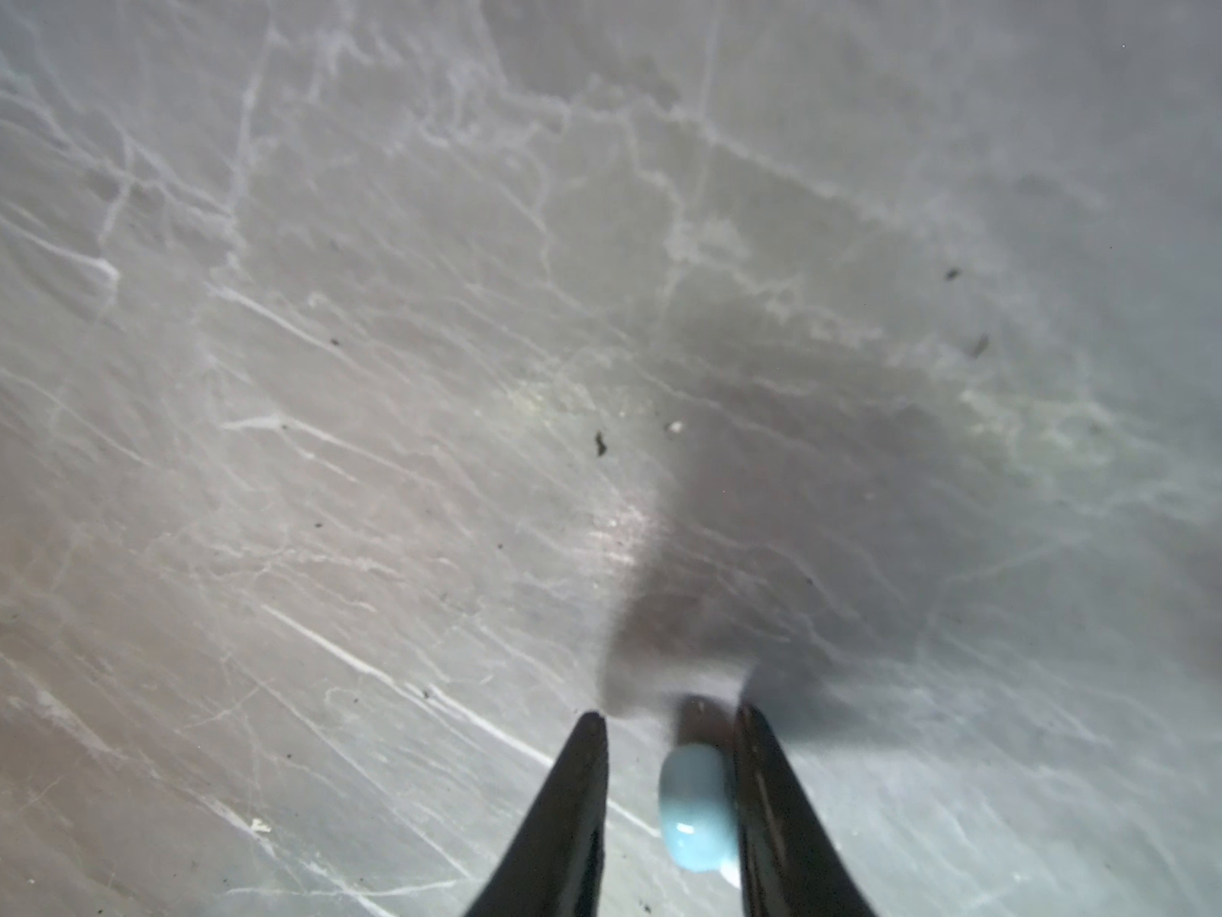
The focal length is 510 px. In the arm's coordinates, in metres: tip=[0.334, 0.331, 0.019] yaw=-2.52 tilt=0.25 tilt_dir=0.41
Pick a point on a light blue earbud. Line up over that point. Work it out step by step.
Light blue earbud: at (691, 803)
Spot straight below the gripper: (669, 714)
Gap right in the image ≈ 0.006 m
Gap up in the image ≈ -0.007 m
Image right, in the arm's axes = (cos(yaw), sin(yaw)) = (cos(-2.52), sin(-2.52)) = (-0.813, -0.582)
Image up, in the arm's axes = (-sin(yaw), cos(yaw)) = (0.582, -0.813)
Move = gap right × image right + gap up × image up = 0.006 × (-0.813, -0.582) + (-0.007) × (0.582, -0.813) = (-0.009, 0.002) m
New position = tip + move = (0.334, 0.331) + (-0.009, 0.002) = (0.325, 0.333) m
Distance to move = √((-0.009)² + 0.002²) = 0.009 m
Lined up to begin with (within 0.02 m)? 0.009 < 0.02, so yes
